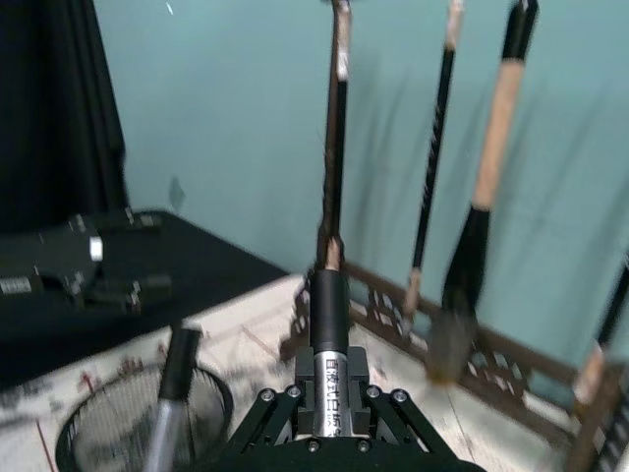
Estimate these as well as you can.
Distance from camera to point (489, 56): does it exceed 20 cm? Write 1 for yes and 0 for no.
1
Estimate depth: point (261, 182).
58.3 cm
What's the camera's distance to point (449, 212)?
39.7 cm
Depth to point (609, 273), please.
31.4 cm
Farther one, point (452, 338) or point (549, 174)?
Point (549, 174)
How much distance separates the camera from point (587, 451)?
23.0 cm
